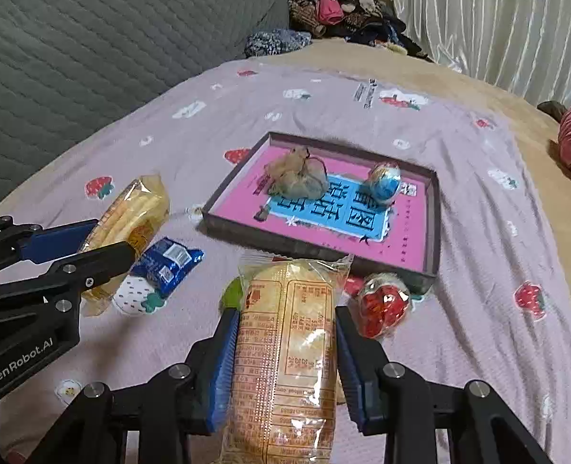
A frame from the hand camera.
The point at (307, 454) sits 8 centimetres from the camera.
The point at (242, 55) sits 114 centimetres from the camera.
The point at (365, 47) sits 132 centimetres from the camera.
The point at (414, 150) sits 52 centimetres from the camera.
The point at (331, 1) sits 139 centimetres from the camera.
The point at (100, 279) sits 13 centimetres from the camera.
